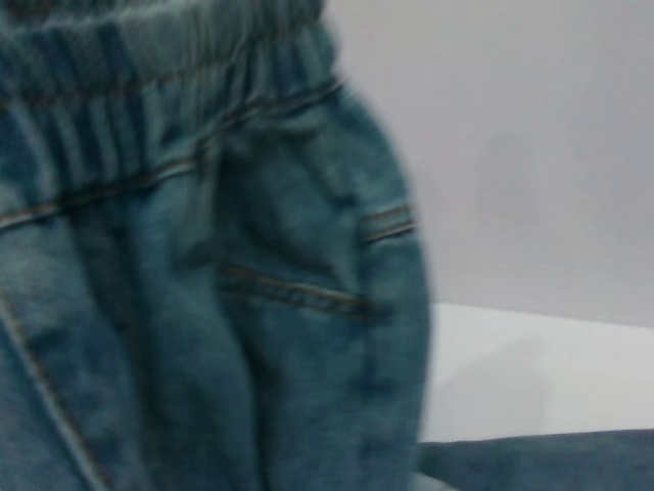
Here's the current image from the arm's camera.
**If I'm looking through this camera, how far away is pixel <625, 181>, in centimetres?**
31.8

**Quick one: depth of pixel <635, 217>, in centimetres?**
32.8

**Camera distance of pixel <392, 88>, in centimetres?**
36.0

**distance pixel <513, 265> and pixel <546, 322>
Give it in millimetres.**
40

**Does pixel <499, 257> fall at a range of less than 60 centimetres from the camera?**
yes

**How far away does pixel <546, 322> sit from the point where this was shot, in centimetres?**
38.3

